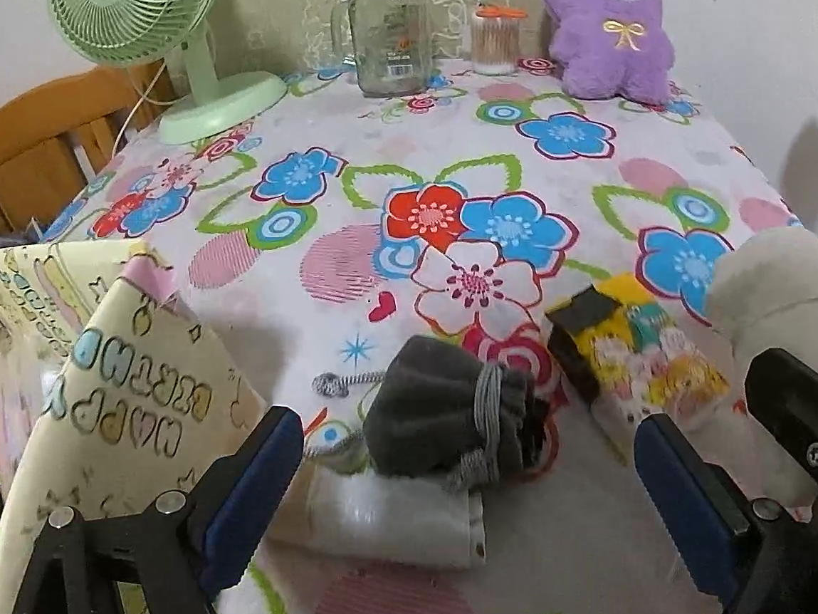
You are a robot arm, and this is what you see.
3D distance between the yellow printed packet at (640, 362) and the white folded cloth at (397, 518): 10.5 cm
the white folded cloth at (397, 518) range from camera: 12.6 cm
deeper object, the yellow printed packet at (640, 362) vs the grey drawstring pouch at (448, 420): the yellow printed packet
